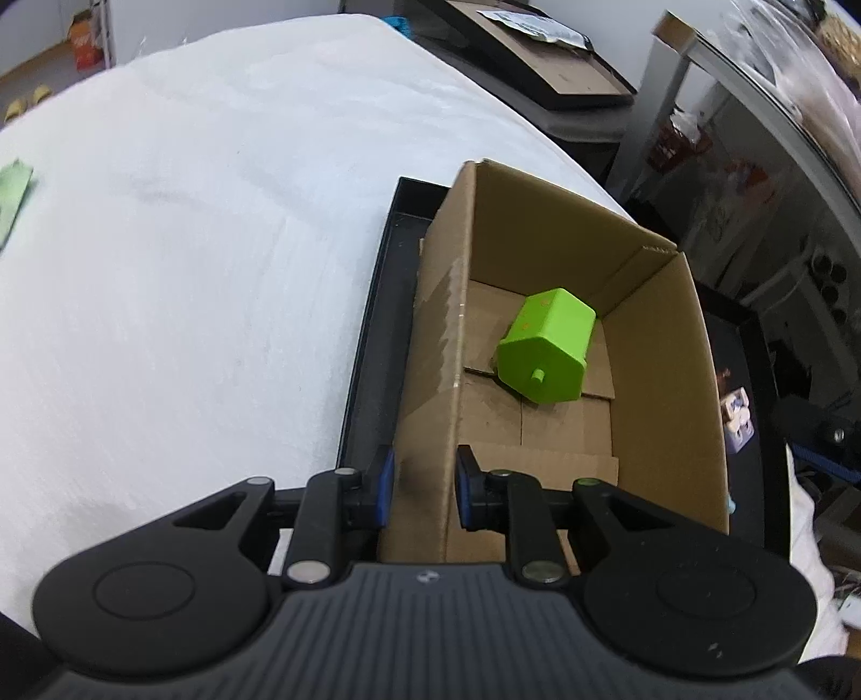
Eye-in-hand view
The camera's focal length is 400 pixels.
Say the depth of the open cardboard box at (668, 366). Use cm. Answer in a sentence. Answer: Along the camera's viewing axis, the open cardboard box at (668, 366) is 20 centimeters out.
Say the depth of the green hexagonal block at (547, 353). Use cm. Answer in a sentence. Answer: Along the camera's viewing axis, the green hexagonal block at (547, 353) is 20 centimeters out.
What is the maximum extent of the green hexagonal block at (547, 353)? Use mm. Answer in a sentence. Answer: From one end to the other, the green hexagonal block at (547, 353) is roughly 67 millimeters.
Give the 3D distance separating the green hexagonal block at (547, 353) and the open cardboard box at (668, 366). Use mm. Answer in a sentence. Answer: In the real scene, the green hexagonal block at (547, 353) and the open cardboard box at (668, 366) are separated by 77 millimeters, point to point.
